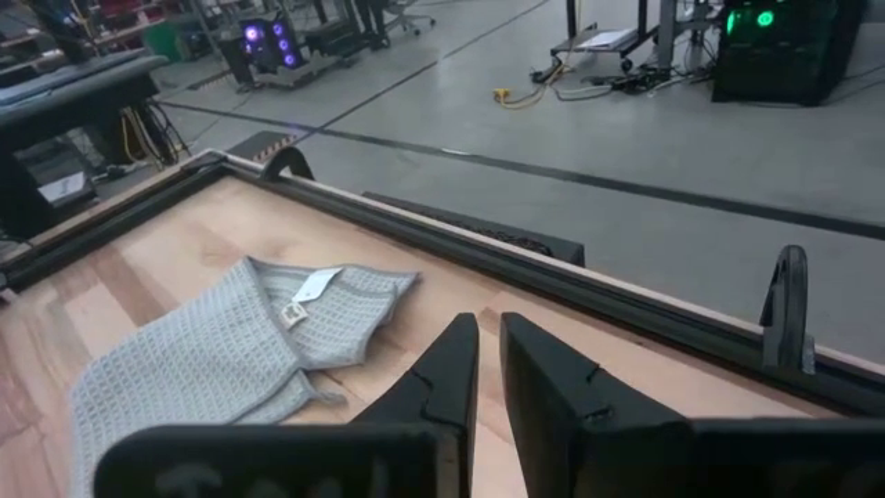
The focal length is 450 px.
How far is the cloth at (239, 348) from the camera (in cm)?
35.6
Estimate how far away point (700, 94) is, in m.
2.430
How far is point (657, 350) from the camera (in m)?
0.296
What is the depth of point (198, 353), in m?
0.369
